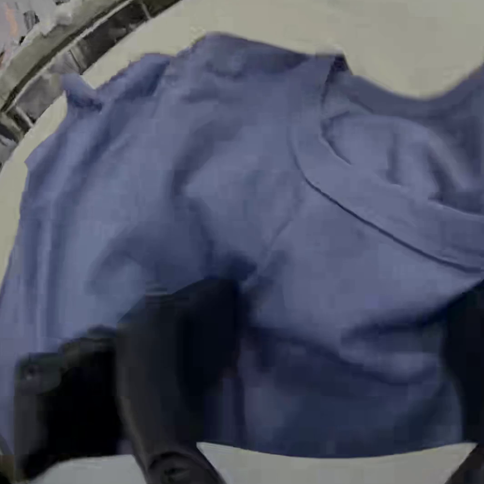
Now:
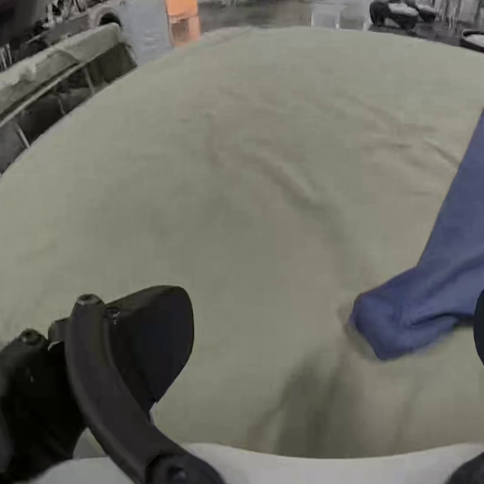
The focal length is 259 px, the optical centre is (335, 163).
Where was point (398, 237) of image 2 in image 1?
out of view
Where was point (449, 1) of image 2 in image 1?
out of view
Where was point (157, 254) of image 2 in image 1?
out of view
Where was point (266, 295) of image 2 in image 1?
out of view
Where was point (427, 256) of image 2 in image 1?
out of view
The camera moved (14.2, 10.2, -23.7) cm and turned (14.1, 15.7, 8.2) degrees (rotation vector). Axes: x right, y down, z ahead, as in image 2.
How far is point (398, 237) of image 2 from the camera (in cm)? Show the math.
Same point in image 1: out of view, so can't triangulate
Estimated depth ~ 21.9 cm
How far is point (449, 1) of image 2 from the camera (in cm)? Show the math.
Same point in image 1: out of view, so can't triangulate
Estimated depth ~ 336.0 cm
